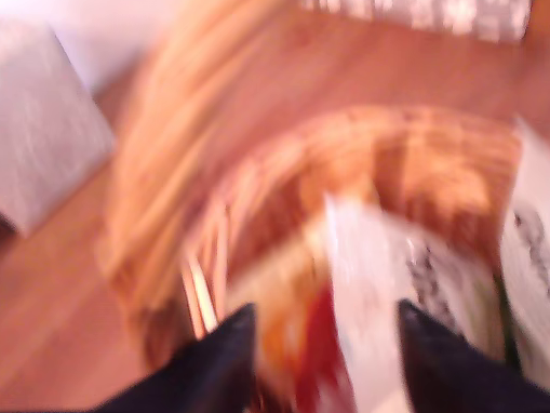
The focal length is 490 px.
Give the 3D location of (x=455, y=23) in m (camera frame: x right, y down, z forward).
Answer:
(0.177, -0.179, 0.471)

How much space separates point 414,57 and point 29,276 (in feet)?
1.236

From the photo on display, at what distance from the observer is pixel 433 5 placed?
0.476 metres

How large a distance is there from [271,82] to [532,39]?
0.805 ft

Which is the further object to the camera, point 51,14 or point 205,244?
point 51,14

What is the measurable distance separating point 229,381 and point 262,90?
0.392 m

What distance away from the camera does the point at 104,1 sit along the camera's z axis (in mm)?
506

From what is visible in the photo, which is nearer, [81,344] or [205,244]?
[205,244]

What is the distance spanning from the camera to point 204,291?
19.3 cm

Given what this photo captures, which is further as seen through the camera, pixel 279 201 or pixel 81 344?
pixel 81 344

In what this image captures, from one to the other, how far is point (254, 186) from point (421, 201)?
89 mm

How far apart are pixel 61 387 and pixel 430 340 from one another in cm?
27.8

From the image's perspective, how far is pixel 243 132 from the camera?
435 mm

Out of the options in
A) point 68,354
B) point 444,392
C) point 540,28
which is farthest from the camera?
point 540,28

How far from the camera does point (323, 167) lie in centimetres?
24.9

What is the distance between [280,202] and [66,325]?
19.1cm

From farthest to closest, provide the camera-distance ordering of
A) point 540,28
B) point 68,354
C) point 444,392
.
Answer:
point 540,28 > point 68,354 > point 444,392

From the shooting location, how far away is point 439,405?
9.7 centimetres

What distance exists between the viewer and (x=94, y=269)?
1.201 ft

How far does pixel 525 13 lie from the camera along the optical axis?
0.429 m

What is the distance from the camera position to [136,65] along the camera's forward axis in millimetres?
541

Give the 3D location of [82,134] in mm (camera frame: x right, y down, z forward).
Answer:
(-163, -61, 431)

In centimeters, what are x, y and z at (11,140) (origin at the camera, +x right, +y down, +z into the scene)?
(-19.6, -4.9, 38.1)
